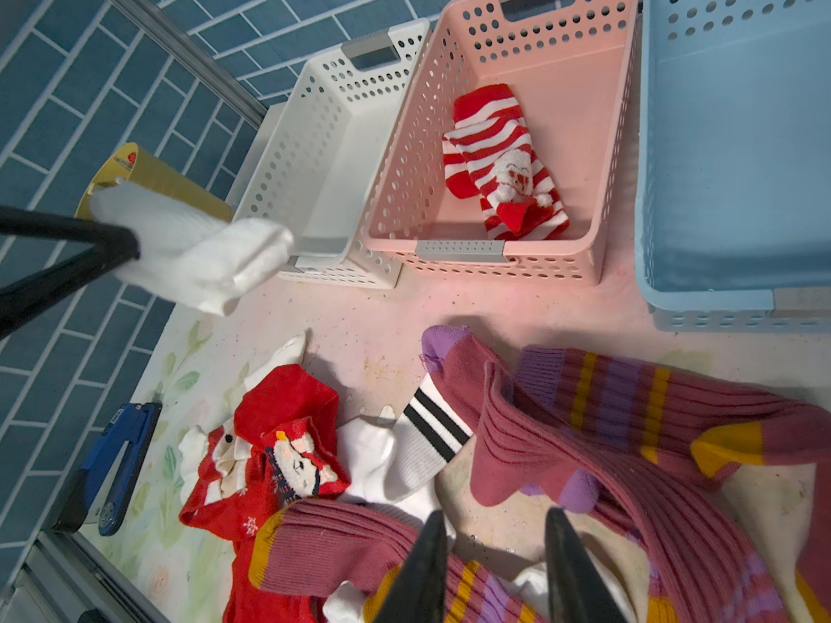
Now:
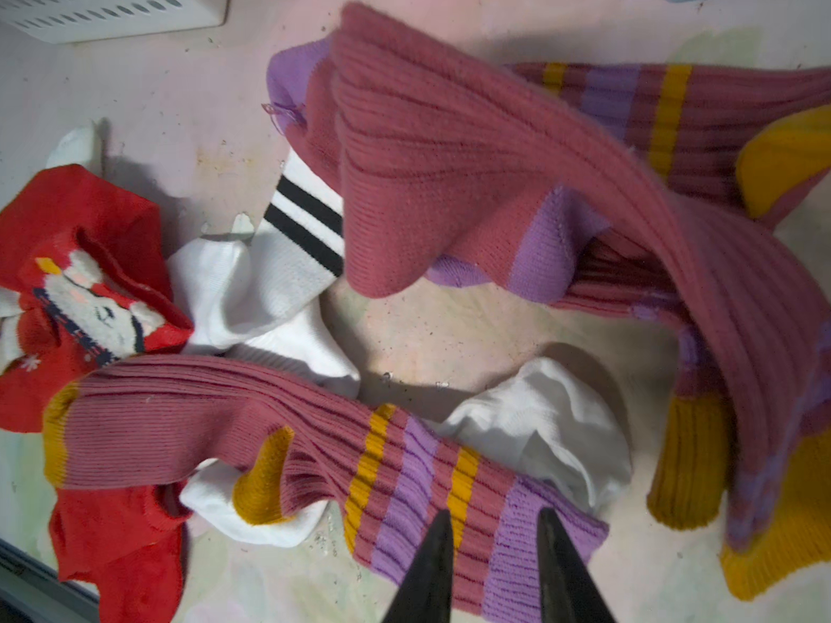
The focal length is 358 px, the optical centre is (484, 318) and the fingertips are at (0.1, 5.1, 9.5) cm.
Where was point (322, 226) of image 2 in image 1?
[441, 426]
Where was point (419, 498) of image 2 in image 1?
out of view
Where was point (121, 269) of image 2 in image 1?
[321, 442]
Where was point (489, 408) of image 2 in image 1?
[542, 577]
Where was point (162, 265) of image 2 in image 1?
[334, 433]
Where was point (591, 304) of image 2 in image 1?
[607, 521]
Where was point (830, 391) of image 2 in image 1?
[762, 604]
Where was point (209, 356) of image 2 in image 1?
[359, 506]
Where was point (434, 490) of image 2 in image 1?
out of view
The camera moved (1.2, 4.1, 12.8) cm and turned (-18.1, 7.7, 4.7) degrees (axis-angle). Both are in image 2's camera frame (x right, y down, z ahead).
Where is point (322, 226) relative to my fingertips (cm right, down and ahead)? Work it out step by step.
Same point in image 1: (441, 426)
Lens distortion: small, but non-square pixels can throw off triangulation
Estimated depth: about 20.5 cm
Right of the camera: about -9.3 cm
Down from the camera: about -4.9 cm
Offset = (right, down, depth) - fingertips = (-9.3, -4.9, 20.5) - (0.1, 5.1, 9.5) = (-9.4, -10.0, 11.0) cm
Between the fingers? no
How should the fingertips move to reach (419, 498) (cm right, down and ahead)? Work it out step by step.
Same point in image 1: out of view, so can't triangulate
Estimated depth: about 16.8 cm
Right of the camera: about -3.1 cm
Down from the camera: about 7.9 cm
Offset = (right, down, depth) - fingertips = (-3.1, 7.9, 16.8) - (0.1, 5.1, 9.5) = (-3.2, 2.8, 7.3) cm
Between the fingers? no
